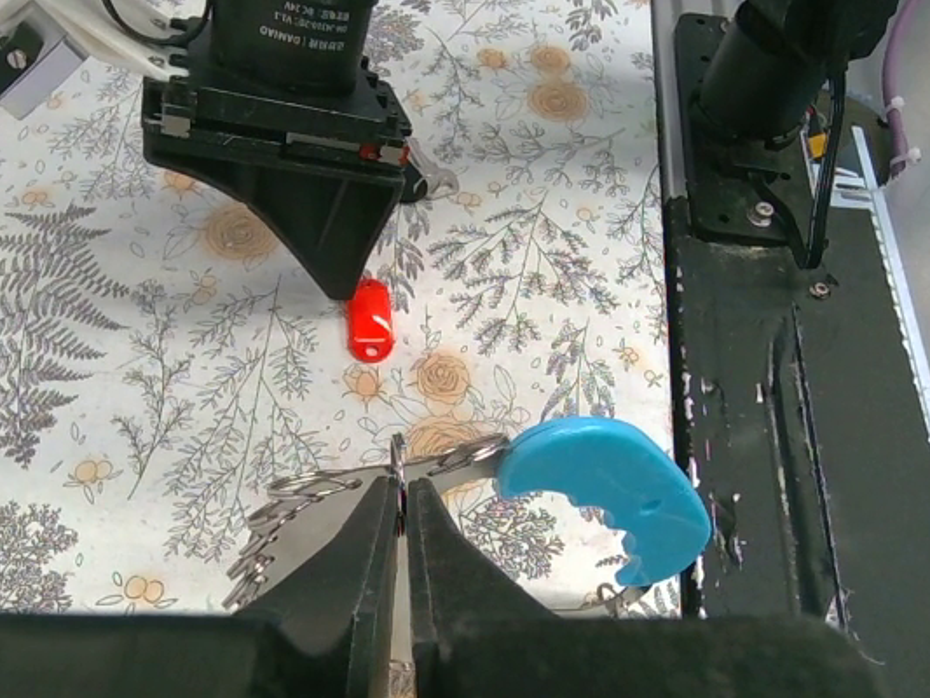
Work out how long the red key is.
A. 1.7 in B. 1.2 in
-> A.
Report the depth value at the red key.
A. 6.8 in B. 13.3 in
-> B.
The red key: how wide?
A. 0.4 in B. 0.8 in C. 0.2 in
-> B.
